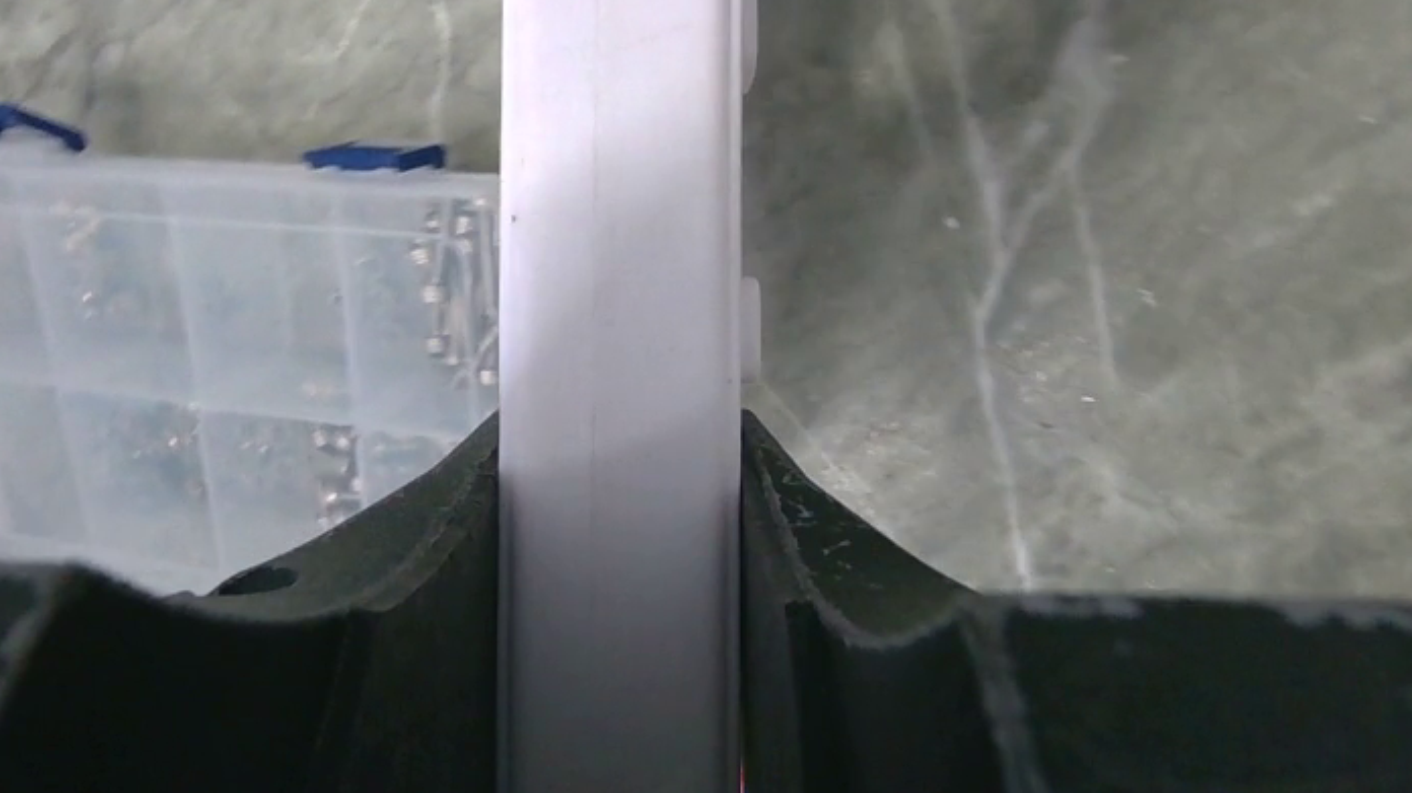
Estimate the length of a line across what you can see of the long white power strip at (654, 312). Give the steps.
Physical size ≈ 2.9 cm
Endpoints: (504, 312), (741, 312)
Apparent size = 741 − 504 = 237 px
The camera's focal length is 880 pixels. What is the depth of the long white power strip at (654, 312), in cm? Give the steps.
Depth = focal length × physical size / apparent size = 880 × 2.9 / 237 = 10.8 cm
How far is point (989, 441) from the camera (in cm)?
23.4
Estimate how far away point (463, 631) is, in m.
0.09
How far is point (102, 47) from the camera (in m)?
0.27
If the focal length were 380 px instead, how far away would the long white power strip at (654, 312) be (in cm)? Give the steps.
Depth = focal length × physical size / apparent size = 380 × 2.9 / 237 = 4.6 cm
